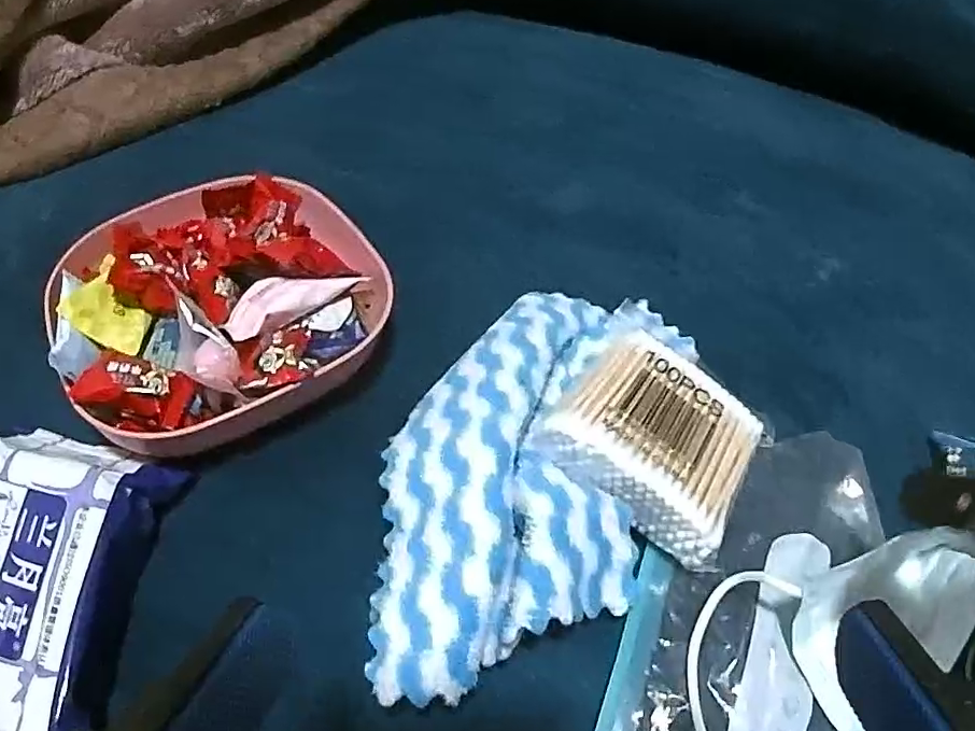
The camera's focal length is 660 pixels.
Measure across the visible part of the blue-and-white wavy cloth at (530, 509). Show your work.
Real size ≈ 8.6 cm
Endpoints: (383, 461), (635, 543)
Apparent size = sqrt((635 - 383)^2 + (543 - 461)^2) = 265 px
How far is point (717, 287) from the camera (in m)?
0.34
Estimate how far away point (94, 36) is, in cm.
29.6
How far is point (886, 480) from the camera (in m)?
0.29
